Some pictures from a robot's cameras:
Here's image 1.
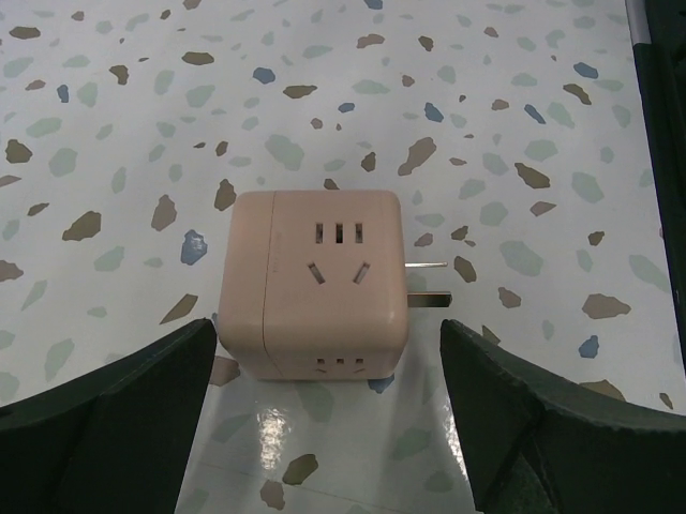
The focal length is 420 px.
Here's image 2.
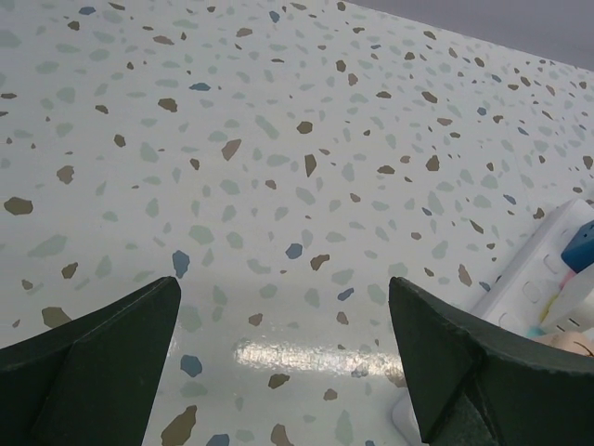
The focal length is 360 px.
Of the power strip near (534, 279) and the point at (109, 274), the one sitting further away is the power strip near (534, 279).
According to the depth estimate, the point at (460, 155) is 0.40 m from the camera.
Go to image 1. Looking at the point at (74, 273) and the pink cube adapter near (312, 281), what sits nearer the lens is the pink cube adapter near (312, 281).
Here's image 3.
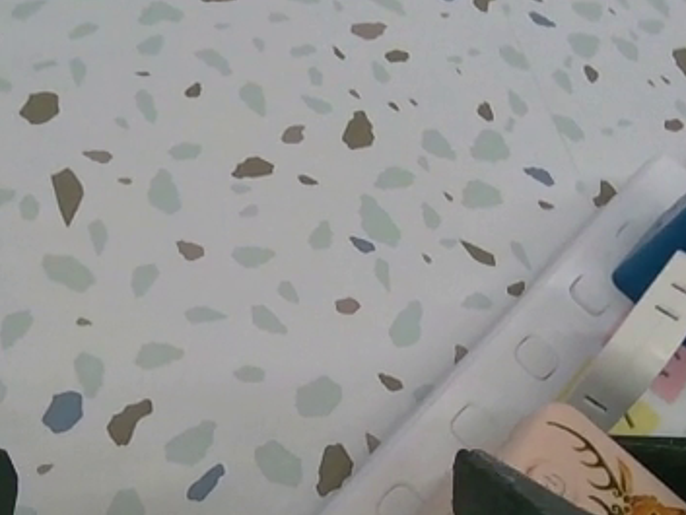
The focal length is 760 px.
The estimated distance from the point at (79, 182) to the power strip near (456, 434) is 0.17 m.
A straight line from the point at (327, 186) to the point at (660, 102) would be 0.22 m long.
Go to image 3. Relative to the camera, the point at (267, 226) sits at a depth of 0.31 m.
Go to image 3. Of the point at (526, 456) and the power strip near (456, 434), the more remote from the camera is the power strip near (456, 434).
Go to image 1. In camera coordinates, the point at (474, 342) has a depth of 0.12 m.
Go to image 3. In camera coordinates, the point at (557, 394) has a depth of 0.27 m.
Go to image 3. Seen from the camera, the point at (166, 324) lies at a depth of 0.27 m.
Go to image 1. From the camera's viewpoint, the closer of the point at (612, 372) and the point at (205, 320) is the point at (205, 320).
